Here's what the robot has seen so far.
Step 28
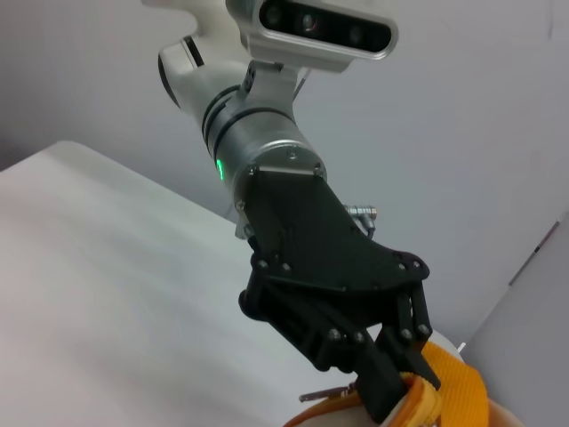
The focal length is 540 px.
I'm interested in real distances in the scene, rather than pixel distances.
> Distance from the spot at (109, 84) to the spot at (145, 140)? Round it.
Roughly 9 centimetres.
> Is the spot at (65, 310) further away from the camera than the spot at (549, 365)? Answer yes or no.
No.
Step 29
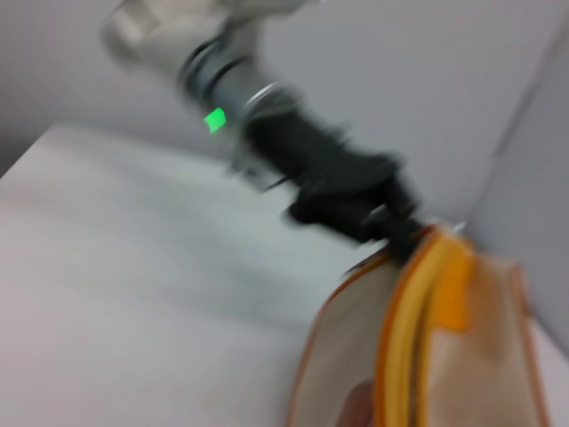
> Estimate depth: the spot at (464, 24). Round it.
Roughly 83 centimetres.
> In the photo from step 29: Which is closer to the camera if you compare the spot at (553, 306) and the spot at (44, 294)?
The spot at (44, 294).
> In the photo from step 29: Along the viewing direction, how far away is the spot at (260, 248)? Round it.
Roughly 66 centimetres.
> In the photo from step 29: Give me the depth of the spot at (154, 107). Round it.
Roughly 81 centimetres.
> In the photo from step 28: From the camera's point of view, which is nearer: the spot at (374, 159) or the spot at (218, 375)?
The spot at (218, 375).
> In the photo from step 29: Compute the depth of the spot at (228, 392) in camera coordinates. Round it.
Roughly 44 centimetres.
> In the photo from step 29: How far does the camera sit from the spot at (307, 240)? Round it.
Roughly 72 centimetres.
